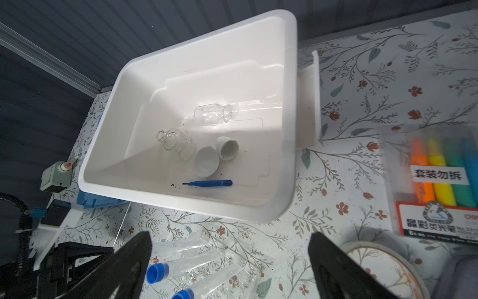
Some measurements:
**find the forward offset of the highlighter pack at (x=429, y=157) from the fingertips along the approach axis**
Roughly 129mm.

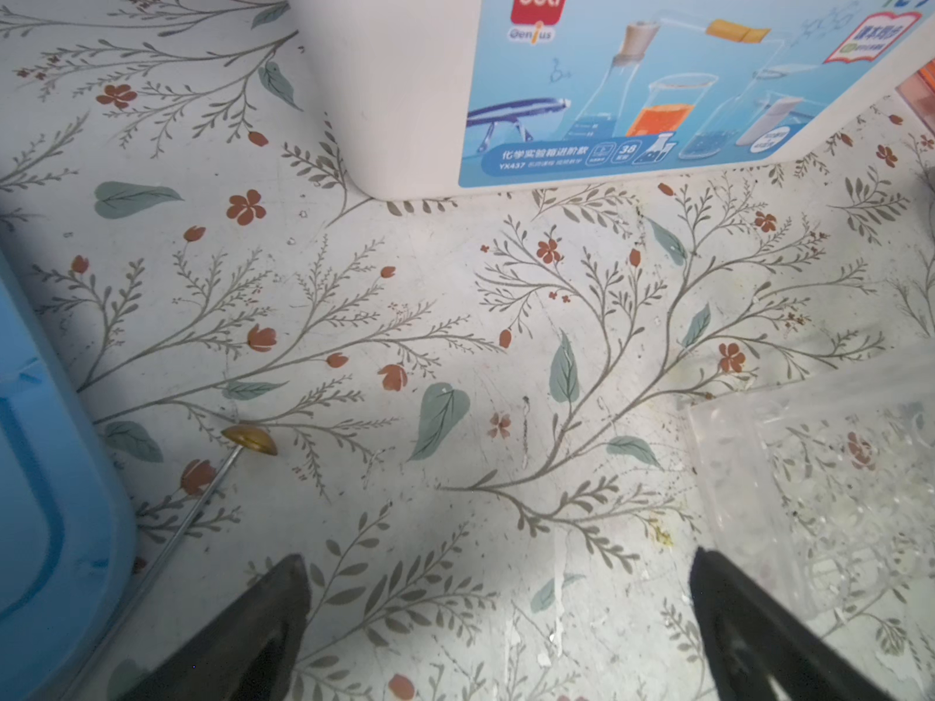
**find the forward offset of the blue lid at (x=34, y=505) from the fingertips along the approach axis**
Roughly 33mm.

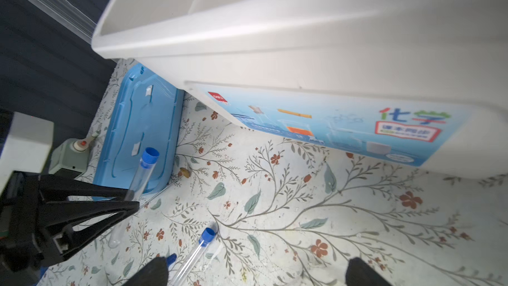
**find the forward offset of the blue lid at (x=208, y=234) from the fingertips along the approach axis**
Roughly 113mm.

